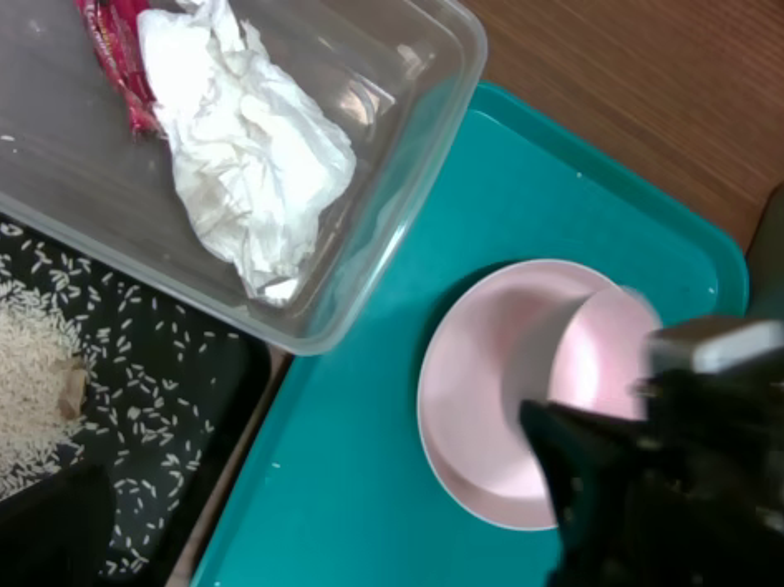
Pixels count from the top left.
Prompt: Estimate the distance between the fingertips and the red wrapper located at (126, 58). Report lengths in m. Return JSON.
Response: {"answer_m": 0.27}

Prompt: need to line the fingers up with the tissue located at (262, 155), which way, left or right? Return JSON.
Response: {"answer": "left"}

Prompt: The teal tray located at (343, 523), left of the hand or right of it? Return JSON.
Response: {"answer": "left"}

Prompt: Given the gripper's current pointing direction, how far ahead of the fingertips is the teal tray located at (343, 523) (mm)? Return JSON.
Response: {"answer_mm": 186}

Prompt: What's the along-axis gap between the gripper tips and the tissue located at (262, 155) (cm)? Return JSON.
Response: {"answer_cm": 23}

